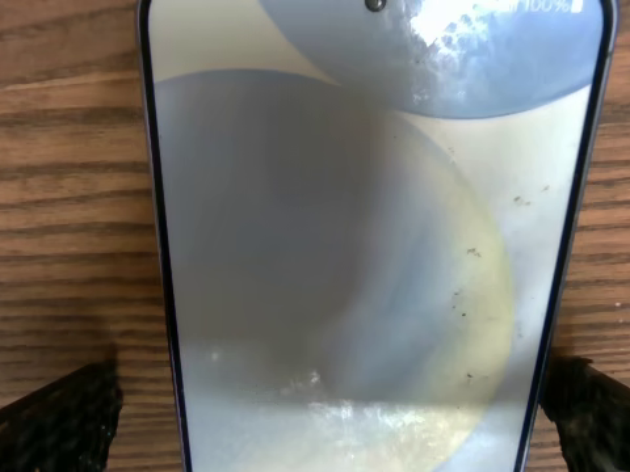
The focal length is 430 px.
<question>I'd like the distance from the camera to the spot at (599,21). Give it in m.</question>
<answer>0.066</answer>
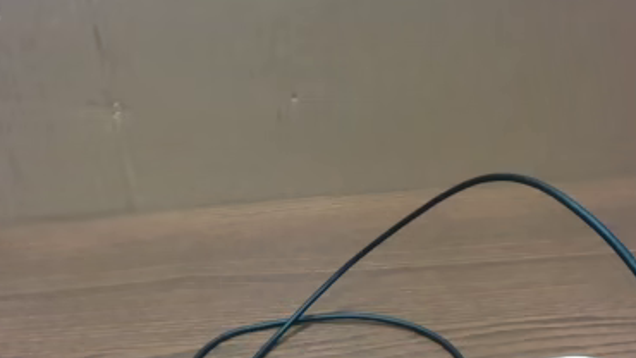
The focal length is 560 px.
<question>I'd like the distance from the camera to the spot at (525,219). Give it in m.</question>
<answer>0.551</answer>
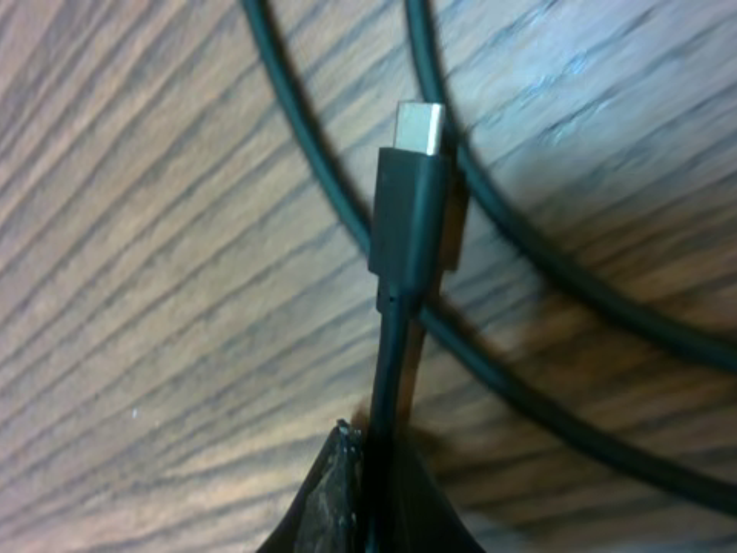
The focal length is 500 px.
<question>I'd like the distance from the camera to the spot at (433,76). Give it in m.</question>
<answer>0.085</answer>
